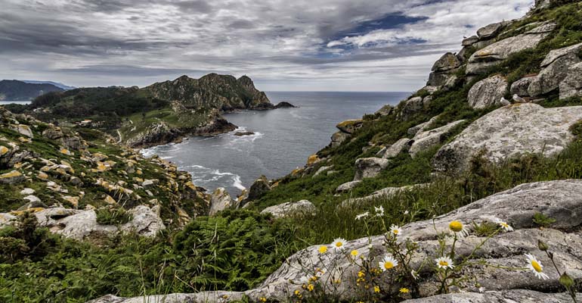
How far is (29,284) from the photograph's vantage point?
12.9 feet

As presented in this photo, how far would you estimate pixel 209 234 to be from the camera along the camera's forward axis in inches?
173

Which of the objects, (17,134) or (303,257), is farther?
(17,134)

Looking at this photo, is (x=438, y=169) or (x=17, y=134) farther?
(x=17, y=134)

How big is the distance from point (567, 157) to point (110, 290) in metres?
9.94

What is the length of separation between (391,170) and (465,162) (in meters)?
5.75

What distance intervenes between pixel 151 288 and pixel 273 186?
28660 millimetres

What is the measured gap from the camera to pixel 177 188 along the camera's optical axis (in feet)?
132

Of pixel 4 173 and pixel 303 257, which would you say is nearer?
pixel 303 257

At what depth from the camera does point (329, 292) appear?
2.59 metres

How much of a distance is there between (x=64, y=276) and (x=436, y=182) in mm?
8172

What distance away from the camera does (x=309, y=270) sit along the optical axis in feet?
9.20

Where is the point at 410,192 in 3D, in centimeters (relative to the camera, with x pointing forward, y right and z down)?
(629, 289, 98)

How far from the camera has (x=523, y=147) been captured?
1024cm

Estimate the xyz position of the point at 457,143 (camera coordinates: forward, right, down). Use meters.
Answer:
(12.80, 8.23, -0.39)

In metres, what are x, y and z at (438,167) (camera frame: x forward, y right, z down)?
(13.20, 7.49, 0.79)

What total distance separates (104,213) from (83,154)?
33587 mm

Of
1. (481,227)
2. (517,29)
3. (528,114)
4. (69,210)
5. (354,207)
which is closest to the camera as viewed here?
(481,227)

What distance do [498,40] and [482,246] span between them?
3191 centimetres

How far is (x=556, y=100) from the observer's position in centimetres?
1362

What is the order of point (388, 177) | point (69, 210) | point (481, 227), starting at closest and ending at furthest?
point (481, 227)
point (69, 210)
point (388, 177)

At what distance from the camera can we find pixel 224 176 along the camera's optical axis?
70500mm

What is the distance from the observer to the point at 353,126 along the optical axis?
132ft
